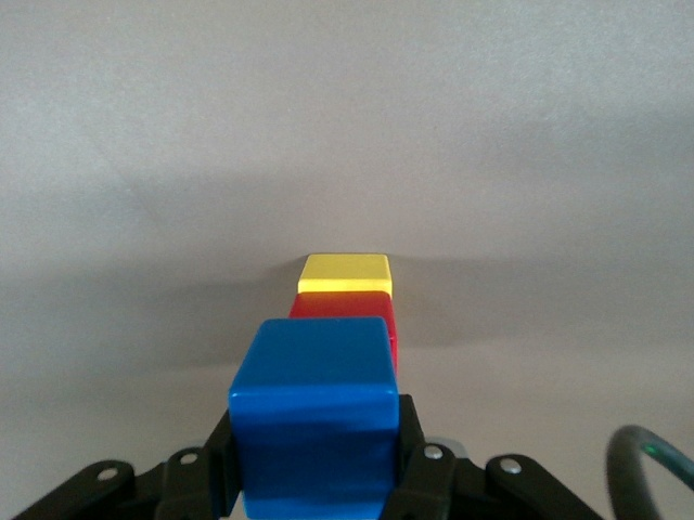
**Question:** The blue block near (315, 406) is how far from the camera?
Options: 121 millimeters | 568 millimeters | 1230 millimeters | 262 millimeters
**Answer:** 121 millimeters

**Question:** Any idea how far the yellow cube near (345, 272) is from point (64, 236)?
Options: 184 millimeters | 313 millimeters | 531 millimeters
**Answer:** 184 millimeters

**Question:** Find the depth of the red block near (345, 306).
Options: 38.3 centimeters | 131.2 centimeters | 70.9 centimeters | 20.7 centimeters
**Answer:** 20.7 centimeters

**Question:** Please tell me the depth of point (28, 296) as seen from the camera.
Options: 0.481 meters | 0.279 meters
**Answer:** 0.279 meters

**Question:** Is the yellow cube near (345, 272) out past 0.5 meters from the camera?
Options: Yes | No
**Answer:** No

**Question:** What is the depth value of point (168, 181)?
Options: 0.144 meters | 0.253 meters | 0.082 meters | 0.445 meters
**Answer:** 0.253 meters

